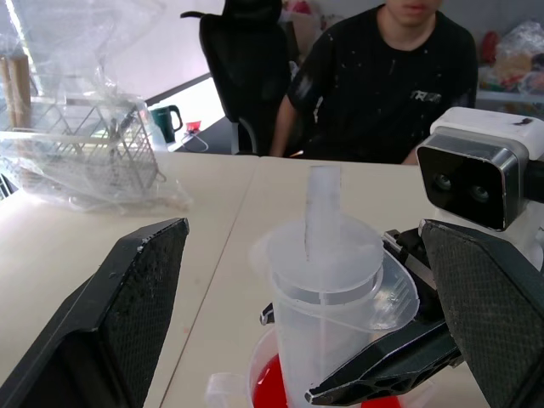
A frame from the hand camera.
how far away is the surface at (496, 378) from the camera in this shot about 6.9 cm
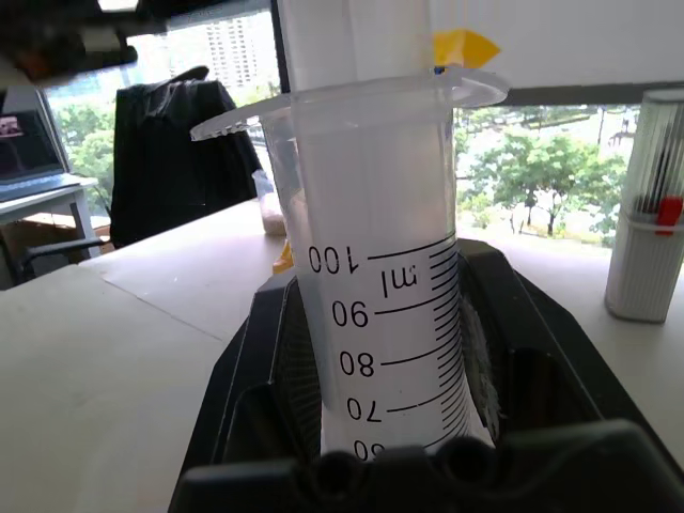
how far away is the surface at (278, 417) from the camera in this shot about 6.4 cm
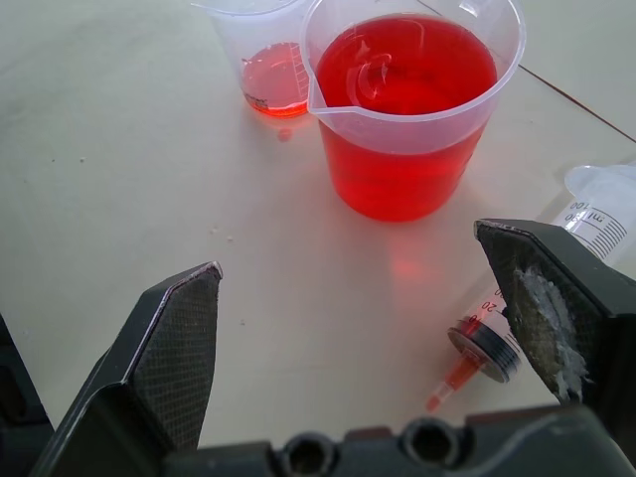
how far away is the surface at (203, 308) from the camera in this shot about 8.8 cm
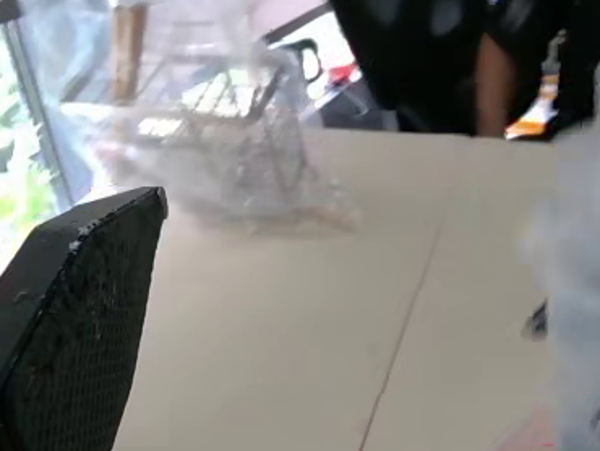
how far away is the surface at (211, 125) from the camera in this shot about 51.6 cm
